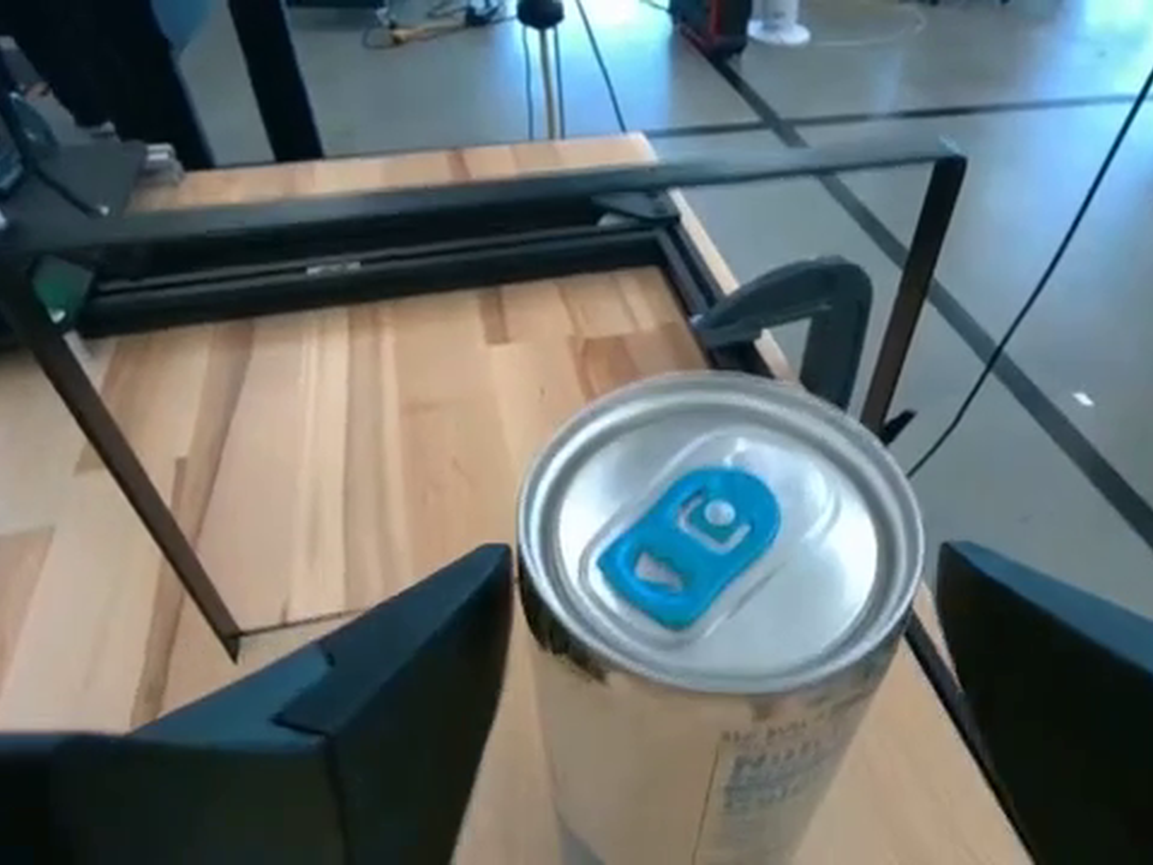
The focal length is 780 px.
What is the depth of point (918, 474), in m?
1.52
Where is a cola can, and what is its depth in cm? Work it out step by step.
Pixel: (724, 527)
Endpoints: (527, 618), (904, 618)
Size in pixels = 904 − 527 = 377 px
True size ≈ 4.7 cm
Depth = focal length × true size / size in pixels = 780 × 4.7 / 377 = 9.7 cm
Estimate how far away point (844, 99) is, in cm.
286.6
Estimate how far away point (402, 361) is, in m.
0.40
